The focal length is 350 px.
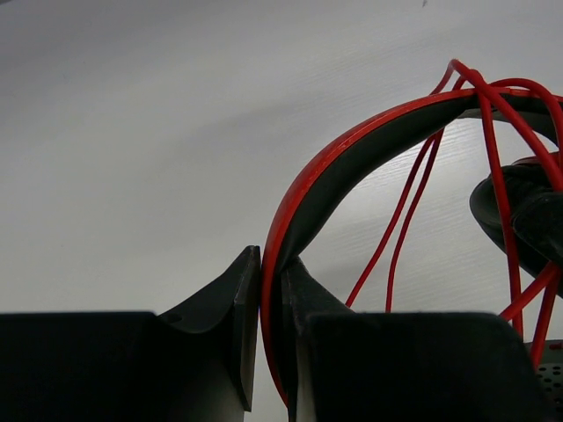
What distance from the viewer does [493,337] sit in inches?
1.31

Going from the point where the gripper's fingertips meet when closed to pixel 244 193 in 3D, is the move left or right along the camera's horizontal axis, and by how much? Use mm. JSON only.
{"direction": "left", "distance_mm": 37}

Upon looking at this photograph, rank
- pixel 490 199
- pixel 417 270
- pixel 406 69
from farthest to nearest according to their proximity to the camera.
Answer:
pixel 406 69
pixel 417 270
pixel 490 199

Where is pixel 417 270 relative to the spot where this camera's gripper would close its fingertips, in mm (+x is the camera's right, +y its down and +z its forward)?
(144, 40, 205)

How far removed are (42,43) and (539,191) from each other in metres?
0.55

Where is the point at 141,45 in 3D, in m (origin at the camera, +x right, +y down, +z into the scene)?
(-0.176, -0.210, 0.419)

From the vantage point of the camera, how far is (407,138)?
0.383ft

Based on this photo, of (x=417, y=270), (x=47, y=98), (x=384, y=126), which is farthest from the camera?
(x=47, y=98)

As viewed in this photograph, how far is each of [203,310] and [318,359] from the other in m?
0.05

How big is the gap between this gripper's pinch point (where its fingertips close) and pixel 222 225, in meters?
0.24

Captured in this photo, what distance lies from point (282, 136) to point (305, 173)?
0.28 meters

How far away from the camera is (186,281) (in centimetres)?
37.7

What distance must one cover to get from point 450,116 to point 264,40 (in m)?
0.34

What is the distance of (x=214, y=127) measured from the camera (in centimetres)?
39.6

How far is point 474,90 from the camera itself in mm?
115

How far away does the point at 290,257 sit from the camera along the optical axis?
0.12 meters

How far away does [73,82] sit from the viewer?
422 millimetres

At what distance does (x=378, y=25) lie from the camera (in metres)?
0.39

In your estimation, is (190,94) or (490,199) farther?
(190,94)

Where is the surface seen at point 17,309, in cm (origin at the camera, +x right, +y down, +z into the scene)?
(-30.7, 10.7, 39.2)

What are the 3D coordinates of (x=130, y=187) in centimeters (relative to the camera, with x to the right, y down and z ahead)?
(-17.8, -3.3, 39.7)

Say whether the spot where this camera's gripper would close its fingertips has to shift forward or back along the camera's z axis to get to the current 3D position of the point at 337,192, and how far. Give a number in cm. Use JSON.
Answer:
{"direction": "back", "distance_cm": 3.2}

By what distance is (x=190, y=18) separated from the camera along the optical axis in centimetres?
41.7

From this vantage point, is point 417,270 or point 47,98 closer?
point 417,270

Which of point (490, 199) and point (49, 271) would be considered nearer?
point (490, 199)

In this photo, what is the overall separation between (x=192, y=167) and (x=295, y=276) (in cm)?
31.5

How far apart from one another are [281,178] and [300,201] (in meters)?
0.27
